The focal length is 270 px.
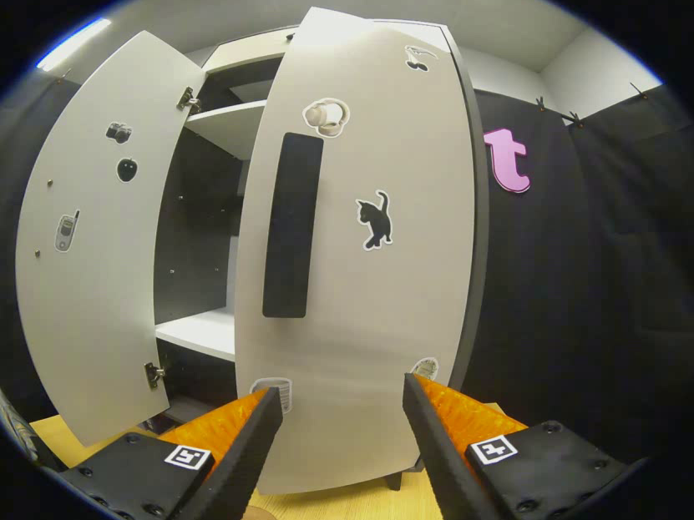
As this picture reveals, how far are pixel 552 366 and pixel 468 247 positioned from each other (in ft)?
3.001

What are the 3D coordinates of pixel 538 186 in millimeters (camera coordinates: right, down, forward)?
(736, -329, 798)

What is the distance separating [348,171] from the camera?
1.019ft

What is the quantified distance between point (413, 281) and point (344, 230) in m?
0.109

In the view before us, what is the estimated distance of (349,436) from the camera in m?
0.308

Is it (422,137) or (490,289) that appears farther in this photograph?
(490,289)

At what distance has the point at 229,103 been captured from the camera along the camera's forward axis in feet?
1.722

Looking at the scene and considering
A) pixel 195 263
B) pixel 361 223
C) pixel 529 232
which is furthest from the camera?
pixel 529 232

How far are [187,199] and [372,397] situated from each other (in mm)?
547

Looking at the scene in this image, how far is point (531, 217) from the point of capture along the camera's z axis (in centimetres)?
79.9

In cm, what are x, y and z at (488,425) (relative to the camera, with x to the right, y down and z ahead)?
(6.0, 7.6, 7.8)

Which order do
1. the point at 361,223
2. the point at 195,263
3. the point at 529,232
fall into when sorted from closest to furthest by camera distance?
the point at 361,223 < the point at 195,263 < the point at 529,232

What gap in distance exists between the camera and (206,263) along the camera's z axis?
58.2 cm

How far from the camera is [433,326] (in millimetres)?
316

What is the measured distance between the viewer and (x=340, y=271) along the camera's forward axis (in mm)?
310

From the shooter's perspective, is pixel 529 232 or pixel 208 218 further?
pixel 529 232

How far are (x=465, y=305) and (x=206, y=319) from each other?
0.519m

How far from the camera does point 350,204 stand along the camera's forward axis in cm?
30.9

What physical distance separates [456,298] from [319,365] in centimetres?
19.7

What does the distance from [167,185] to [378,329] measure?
1.558ft

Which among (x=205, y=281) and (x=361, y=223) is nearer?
(x=361, y=223)

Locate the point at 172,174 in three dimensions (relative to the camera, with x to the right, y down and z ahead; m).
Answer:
(-0.340, -0.198, 0.419)

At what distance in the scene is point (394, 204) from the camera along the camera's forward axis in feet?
1.045
